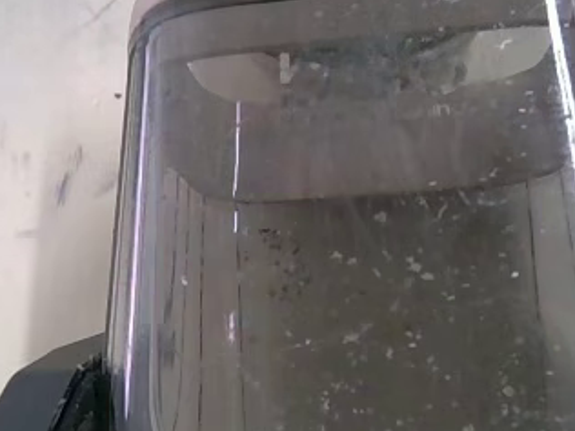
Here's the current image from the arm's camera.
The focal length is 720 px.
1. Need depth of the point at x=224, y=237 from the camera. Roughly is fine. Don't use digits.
three inches
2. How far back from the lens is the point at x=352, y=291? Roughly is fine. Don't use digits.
three inches
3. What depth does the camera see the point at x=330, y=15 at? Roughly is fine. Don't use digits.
three inches
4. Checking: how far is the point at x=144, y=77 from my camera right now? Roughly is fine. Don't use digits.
four inches
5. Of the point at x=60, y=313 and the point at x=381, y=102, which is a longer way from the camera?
the point at x=60, y=313
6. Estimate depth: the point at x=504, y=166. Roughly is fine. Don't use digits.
three inches
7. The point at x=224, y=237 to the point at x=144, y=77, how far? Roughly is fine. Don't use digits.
one inch
